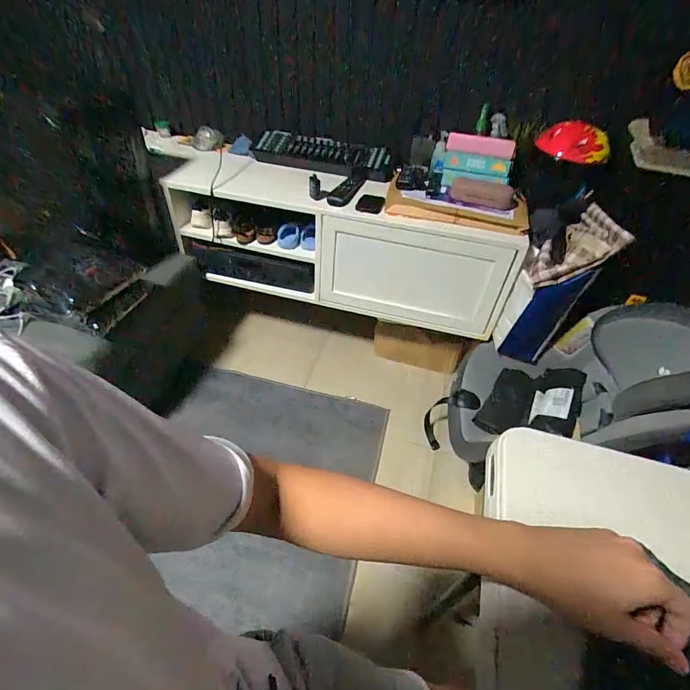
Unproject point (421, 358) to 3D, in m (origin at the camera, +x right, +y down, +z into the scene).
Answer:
(0.301, 0.055, 1.530)

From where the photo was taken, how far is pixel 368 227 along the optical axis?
1.111 m

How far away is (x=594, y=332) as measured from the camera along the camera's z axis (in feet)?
3.712

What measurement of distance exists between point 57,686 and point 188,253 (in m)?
1.287

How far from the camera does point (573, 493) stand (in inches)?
18.22

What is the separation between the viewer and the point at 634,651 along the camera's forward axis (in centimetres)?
32.1

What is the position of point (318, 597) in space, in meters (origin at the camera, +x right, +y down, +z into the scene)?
(-0.066, 0.624, 0.969)

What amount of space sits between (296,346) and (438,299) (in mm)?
612

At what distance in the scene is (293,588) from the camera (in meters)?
0.980

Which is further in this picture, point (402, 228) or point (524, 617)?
point (402, 228)

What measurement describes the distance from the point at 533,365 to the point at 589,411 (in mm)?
199

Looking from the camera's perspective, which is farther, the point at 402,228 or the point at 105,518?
the point at 402,228

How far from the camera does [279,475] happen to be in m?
0.390

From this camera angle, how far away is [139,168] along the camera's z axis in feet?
3.617

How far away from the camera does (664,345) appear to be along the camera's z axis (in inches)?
40.55

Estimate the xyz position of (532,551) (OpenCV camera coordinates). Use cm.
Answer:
(15.9, 17.5, 33.3)

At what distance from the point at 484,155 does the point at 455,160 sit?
81mm

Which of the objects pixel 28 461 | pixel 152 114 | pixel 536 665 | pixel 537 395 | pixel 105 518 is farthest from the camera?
pixel 152 114

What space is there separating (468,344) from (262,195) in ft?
2.824

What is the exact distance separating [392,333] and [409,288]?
349 mm

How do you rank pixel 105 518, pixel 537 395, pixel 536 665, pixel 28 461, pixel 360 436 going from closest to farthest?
pixel 28 461 → pixel 105 518 → pixel 536 665 → pixel 537 395 → pixel 360 436

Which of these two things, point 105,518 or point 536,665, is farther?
point 536,665

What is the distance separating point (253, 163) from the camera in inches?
52.12
